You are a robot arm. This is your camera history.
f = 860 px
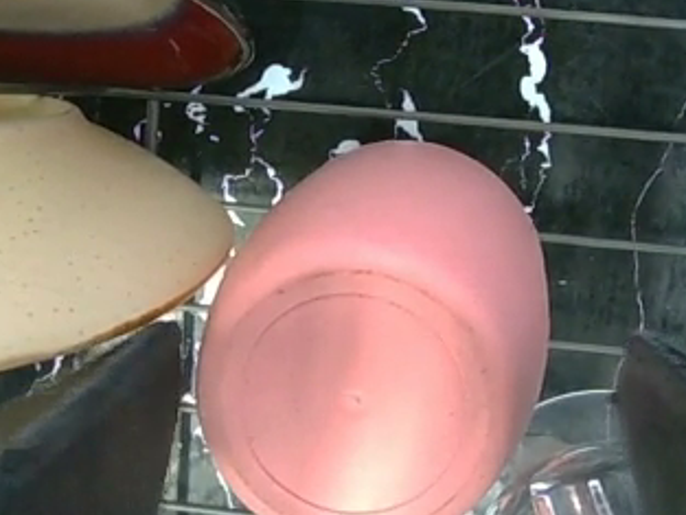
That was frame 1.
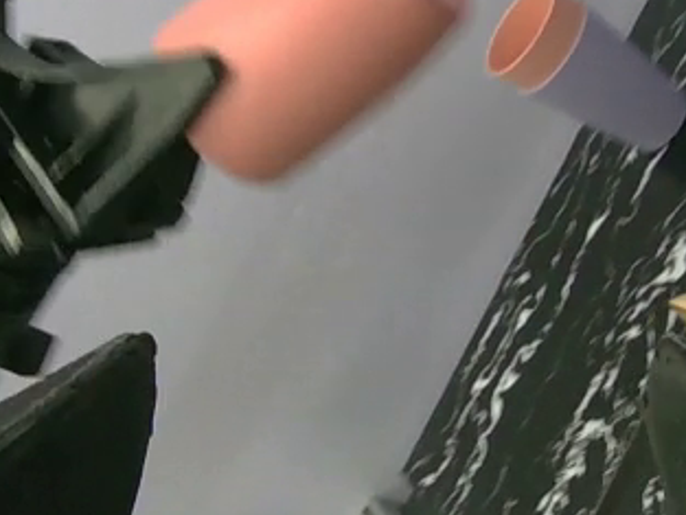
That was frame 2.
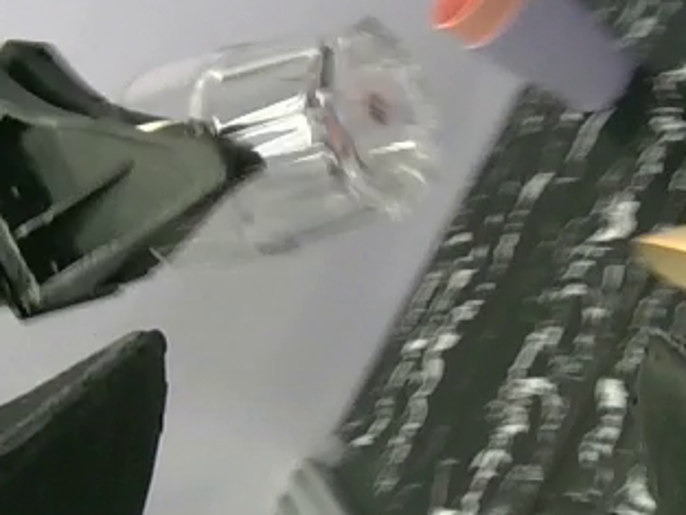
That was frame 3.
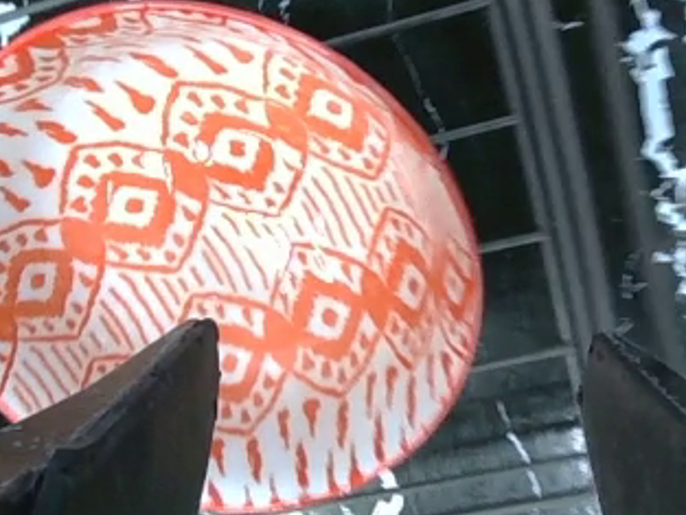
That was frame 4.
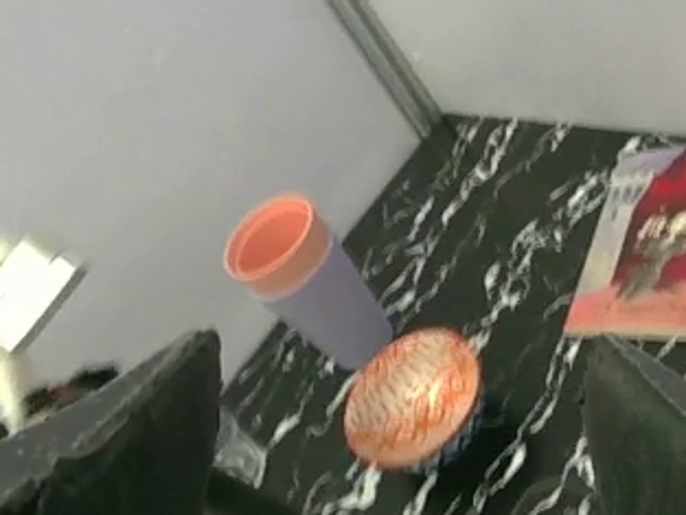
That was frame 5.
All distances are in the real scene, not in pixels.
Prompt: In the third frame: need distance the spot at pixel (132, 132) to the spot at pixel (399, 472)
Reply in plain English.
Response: The actual distance between the spot at pixel (132, 132) and the spot at pixel (399, 472) is close to 543 millimetres.

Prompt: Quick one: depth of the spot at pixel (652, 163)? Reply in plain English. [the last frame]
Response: The spot at pixel (652, 163) has a depth from the camera of 741 millimetres.

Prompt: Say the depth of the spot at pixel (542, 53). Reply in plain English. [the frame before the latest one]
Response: The distance from the camera to the spot at pixel (542, 53) is 228 millimetres.

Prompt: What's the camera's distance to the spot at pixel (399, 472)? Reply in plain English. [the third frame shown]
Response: Looking through the camera, the spot at pixel (399, 472) is about 735 millimetres away.

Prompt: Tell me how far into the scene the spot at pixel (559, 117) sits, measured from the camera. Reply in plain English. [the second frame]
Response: The z-distance from the camera to the spot at pixel (559, 117) is 862 millimetres.

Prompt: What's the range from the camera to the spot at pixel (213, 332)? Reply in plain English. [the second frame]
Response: Along the camera's viewing axis, the spot at pixel (213, 332) is 823 millimetres out.

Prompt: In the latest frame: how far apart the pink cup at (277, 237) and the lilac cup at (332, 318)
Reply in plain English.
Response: The pink cup at (277, 237) and the lilac cup at (332, 318) are 83 millimetres apart.

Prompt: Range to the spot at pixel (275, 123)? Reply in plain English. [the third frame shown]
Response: The camera is separated from the spot at pixel (275, 123) by 242 millimetres.

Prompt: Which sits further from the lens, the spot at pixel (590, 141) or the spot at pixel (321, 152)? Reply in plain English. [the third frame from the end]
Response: When the spot at pixel (321, 152) and the spot at pixel (590, 141) are compared by camera distance, the farther is the spot at pixel (590, 141).

